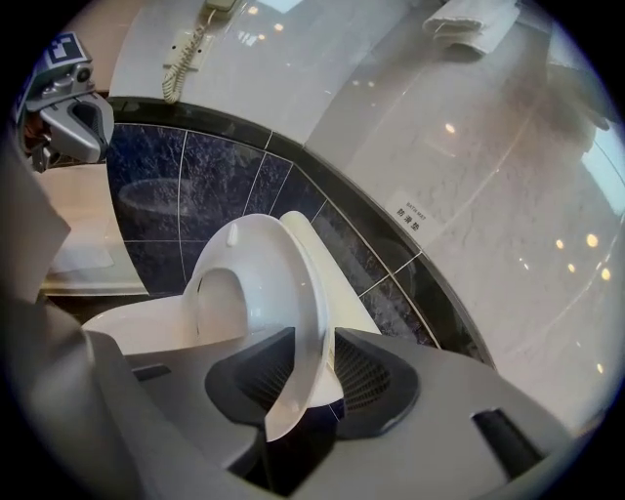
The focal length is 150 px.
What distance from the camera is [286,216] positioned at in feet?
1.178

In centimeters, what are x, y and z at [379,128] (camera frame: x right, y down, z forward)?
(13.8, -26.6, 23.8)

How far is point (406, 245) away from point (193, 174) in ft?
1.832

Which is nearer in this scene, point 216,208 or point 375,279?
point 375,279

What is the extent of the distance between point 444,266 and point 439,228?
59mm

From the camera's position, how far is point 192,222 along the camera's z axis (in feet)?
1.436

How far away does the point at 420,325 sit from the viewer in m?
0.204

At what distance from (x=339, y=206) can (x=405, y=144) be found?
0.187 m

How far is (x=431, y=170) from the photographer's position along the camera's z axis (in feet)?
0.603

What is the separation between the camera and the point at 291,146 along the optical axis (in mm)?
404

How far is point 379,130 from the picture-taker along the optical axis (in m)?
0.239

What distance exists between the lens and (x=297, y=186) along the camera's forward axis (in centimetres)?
44.6

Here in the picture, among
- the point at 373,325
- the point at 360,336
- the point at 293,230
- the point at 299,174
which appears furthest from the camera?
the point at 299,174

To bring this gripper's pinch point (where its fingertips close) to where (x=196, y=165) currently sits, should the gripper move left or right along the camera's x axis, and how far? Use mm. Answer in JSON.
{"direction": "left", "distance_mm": 322}

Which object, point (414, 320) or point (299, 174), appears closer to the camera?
point (414, 320)

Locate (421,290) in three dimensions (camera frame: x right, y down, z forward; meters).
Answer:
(0.175, 0.058, 0.205)

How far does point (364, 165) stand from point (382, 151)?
46 mm

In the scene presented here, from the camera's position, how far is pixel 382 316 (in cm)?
25.7

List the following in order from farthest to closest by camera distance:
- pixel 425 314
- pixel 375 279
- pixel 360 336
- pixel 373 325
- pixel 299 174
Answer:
pixel 299 174
pixel 375 279
pixel 373 325
pixel 425 314
pixel 360 336

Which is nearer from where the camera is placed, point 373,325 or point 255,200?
point 373,325

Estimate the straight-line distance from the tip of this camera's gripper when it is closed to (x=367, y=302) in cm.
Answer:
21.4

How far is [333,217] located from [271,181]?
11.53 inches

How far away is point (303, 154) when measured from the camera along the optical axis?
420mm

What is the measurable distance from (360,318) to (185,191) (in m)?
0.578

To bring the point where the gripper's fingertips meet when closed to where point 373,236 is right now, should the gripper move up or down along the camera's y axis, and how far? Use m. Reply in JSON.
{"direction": "up", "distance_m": 0.088}

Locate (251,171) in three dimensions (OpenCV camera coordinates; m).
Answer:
(-0.199, -0.268, 0.415)

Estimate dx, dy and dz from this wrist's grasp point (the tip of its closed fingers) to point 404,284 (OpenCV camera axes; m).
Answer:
(0.163, -0.002, 0.120)
